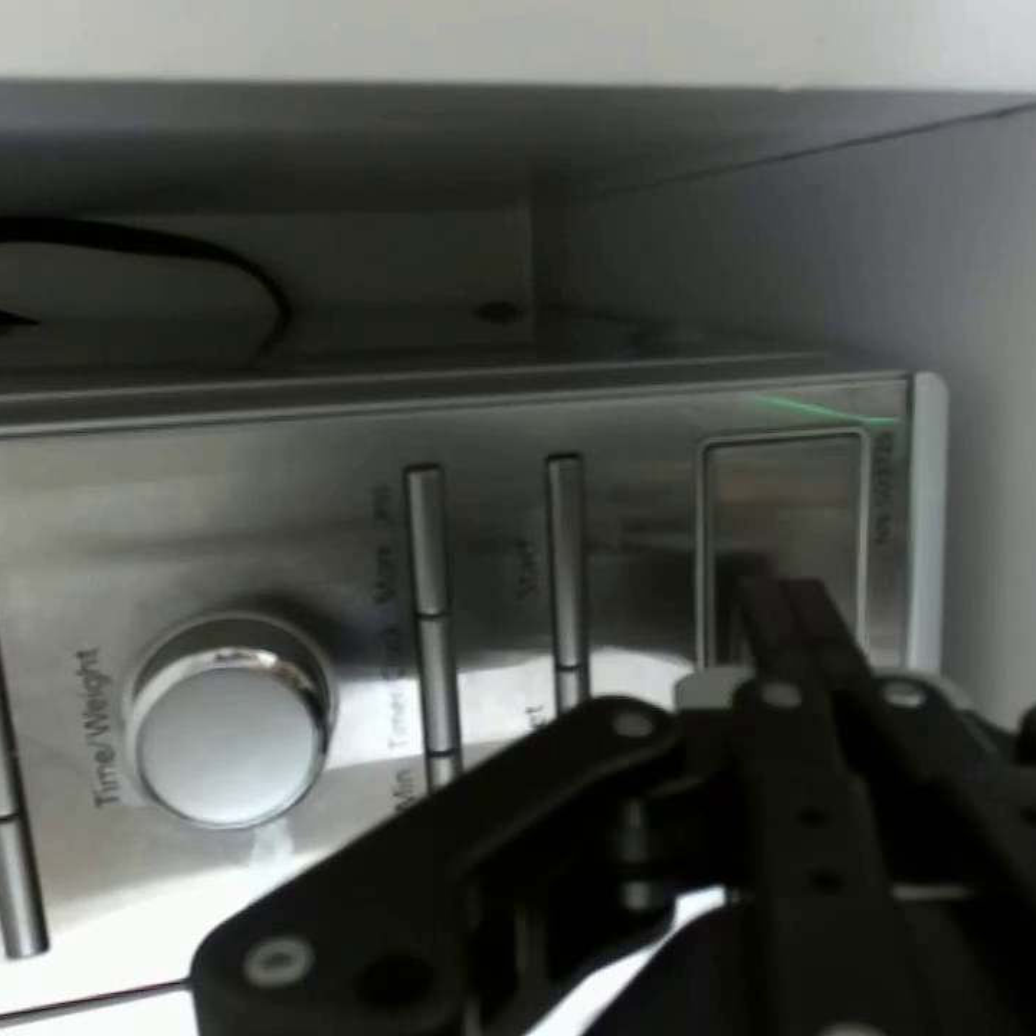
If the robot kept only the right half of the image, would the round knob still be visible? no
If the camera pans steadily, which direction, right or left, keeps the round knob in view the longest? left
